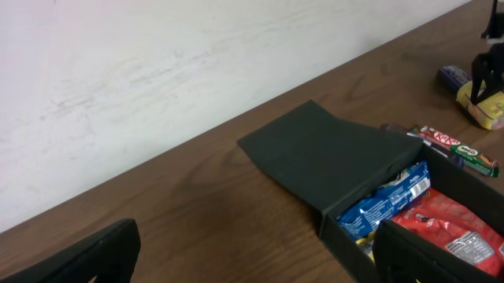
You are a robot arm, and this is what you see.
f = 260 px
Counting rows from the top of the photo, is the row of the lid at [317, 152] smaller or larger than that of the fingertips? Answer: Smaller.
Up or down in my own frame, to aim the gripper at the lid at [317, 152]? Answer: Down.
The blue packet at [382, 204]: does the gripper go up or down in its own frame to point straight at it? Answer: Down.
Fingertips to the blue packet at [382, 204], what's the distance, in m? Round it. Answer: 0.32 meters.
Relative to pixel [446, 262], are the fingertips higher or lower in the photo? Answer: Higher.
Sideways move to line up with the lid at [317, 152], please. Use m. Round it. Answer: 0.11 meters to the right.
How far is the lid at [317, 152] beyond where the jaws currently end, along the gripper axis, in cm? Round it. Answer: 33 centimeters.
